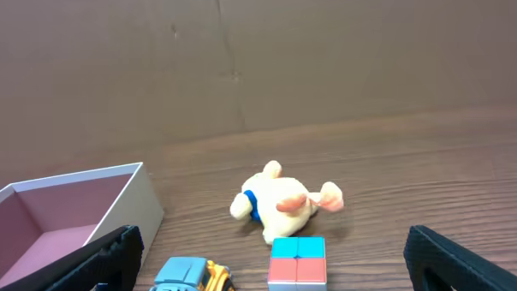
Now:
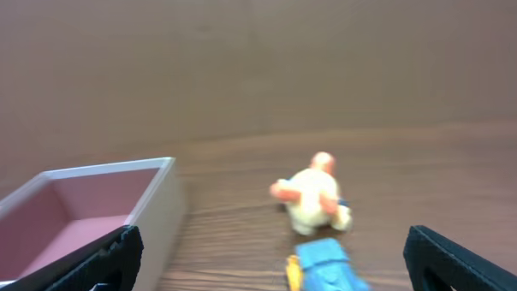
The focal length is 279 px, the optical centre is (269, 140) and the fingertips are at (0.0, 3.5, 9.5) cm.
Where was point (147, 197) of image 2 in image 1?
[118, 204]
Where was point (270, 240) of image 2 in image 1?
[248, 239]
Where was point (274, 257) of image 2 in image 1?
[252, 255]
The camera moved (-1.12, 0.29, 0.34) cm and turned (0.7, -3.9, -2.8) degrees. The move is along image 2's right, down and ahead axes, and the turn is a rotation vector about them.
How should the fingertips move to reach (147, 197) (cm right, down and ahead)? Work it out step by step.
Same point in image 1: (118, 204)
Lens distortion: small
Without the rotation = (118, 204) rotated by (-0.7, 3.9, 2.8) degrees = (138, 199)
Shift in x = 138 - 147 = -9 px, too small to triangulate
Estimated depth ≈ 31.4 cm
Right of the camera ≈ -13.9 cm
Down from the camera ≈ 6.5 cm
From the fingertips = (right, down, depth) - fingertips = (-13.9, 6.5, 31.4) - (0.0, 3.5, 9.5) = (-13.9, 3.0, 21.9) cm
Between the fingers? no
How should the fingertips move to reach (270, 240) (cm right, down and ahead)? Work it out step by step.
Same point in image 1: (248, 239)
Lens distortion: small
Without the rotation = (248, 239) rotated by (-0.7, 3.9, 2.8) degrees = (262, 242)
Shift in x = 262 - 270 = -8 px, too small to triangulate
Estimated depth ≈ 34.7 cm
Right of the camera ≈ 0.1 cm
Down from the camera ≈ 12.6 cm
From the fingertips = (right, down, depth) - fingertips = (0.1, 12.6, 34.7) - (0.0, 3.5, 9.5) = (0.1, 9.1, 25.2) cm
Between the fingers? no
